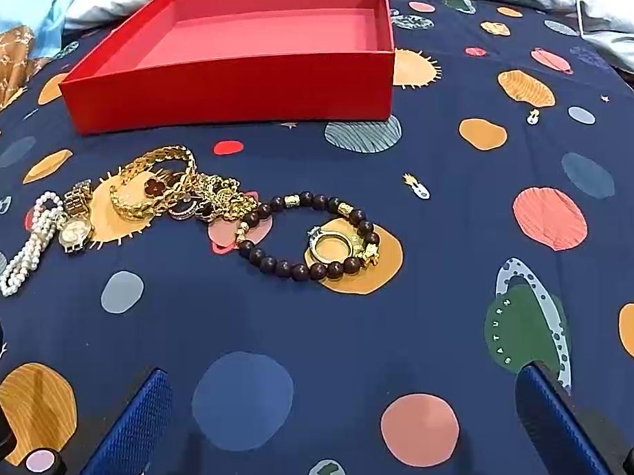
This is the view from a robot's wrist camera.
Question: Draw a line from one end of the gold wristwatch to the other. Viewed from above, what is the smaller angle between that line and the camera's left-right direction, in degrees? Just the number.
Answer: 68

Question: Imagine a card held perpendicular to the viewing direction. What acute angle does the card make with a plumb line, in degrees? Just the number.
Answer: 49

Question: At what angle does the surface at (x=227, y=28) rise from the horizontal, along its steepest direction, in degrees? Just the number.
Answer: 1

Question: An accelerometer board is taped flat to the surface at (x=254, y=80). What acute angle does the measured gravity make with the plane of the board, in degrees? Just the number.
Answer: 2

